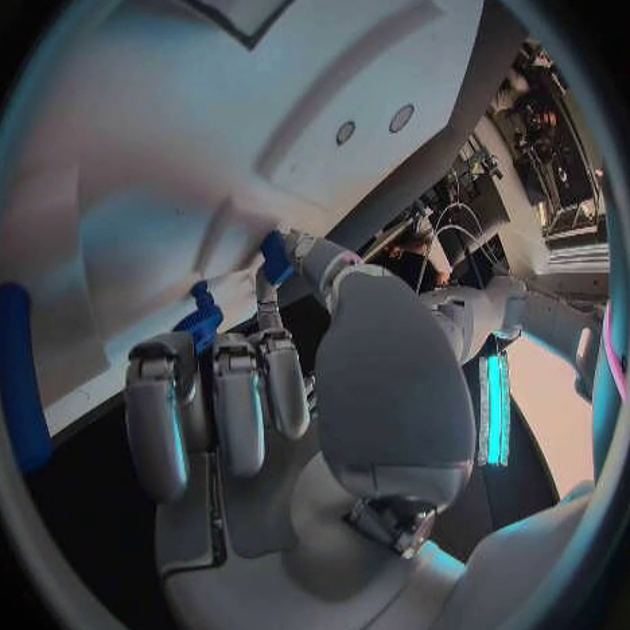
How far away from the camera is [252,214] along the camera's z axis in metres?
0.095

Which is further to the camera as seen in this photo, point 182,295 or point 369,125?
point 182,295

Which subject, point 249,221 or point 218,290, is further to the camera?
point 218,290

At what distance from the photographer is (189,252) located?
8.4 cm

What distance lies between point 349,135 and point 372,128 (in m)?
0.019

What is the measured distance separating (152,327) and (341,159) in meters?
0.169

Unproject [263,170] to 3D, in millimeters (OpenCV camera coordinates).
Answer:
(-24, -56, 74)

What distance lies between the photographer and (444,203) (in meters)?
0.585

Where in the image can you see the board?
(194, 115)

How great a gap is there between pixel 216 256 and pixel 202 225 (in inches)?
0.87

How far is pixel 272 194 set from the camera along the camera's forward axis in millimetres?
94

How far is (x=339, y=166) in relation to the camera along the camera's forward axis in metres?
0.106

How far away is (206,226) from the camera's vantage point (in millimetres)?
79

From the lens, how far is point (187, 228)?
7.1cm

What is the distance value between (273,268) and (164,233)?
0.074m

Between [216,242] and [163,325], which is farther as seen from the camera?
[163,325]

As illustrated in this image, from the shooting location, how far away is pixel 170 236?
0.065 metres

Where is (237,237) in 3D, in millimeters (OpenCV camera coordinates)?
(-47, -38, 101)
